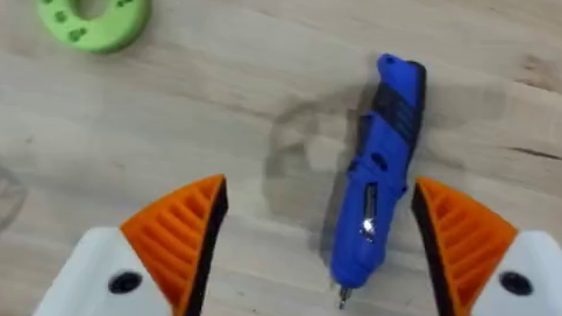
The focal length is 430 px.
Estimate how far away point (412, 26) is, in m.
0.38
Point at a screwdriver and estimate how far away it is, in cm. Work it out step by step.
Location: (379, 181)
Endpoints: (346, 300), (407, 60)
Size in pixels = √((407 - 346)² + (300 - 60)²) = 248 px
True size ≈ 22.7 cm
Depth = focal length · true size / size in pixels = 430 · 22.7 / 248 = 39.4 cm
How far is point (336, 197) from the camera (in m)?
0.40
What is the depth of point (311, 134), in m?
0.39
